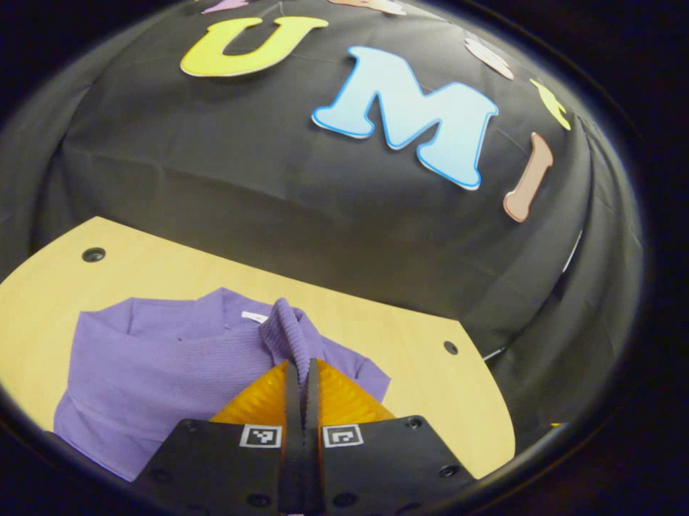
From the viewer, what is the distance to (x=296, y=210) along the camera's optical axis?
43.9 centimetres

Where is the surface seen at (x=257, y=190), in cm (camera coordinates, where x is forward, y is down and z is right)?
(41.1, -15.3, -16.7)

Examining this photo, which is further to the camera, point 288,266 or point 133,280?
point 288,266

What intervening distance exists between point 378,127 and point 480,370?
2.260ft

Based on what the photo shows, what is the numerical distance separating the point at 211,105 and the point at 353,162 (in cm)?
31.0

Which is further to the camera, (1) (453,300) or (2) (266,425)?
(1) (453,300)

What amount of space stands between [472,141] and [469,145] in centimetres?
1.5

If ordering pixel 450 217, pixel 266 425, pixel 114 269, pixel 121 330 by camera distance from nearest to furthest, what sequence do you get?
pixel 266 425, pixel 121 330, pixel 114 269, pixel 450 217

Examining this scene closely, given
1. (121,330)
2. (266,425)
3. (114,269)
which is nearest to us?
(266,425)

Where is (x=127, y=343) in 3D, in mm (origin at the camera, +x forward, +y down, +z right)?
(167, 123, -261)

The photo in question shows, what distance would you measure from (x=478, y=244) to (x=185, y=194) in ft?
2.30

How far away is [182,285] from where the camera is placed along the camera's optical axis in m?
0.33

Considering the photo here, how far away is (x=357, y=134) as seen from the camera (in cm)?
36.4

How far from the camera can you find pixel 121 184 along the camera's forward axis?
1.088ft

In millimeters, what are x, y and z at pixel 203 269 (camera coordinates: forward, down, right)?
(403, 27, -284)

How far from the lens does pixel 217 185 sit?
39.0cm

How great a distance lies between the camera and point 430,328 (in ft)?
1.84

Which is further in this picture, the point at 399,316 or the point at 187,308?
the point at 399,316

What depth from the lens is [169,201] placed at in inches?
15.17

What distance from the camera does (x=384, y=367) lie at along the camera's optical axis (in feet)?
1.22

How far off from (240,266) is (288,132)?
340 millimetres

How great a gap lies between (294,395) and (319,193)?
39.6cm

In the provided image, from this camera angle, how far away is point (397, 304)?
0.61 meters
